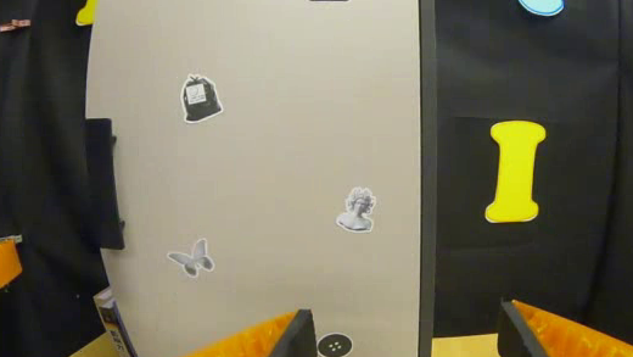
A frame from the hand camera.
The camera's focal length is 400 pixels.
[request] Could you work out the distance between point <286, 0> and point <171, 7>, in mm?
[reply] roughly 97 mm
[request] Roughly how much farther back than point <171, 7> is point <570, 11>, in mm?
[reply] roughly 416 mm
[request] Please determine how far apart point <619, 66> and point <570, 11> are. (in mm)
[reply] roughly 198 mm
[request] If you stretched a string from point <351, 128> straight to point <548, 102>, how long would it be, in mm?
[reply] roughly 658 mm
